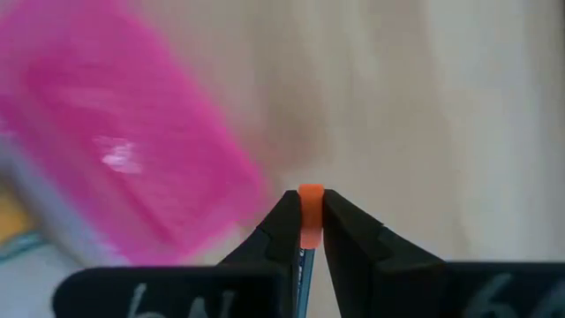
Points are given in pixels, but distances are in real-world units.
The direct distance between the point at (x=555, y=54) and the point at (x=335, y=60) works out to 17.0 cm.
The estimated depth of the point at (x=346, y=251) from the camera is 7.6 cm.
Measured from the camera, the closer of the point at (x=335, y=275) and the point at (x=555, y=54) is the point at (x=335, y=275).
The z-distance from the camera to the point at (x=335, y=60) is 22.3 cm.
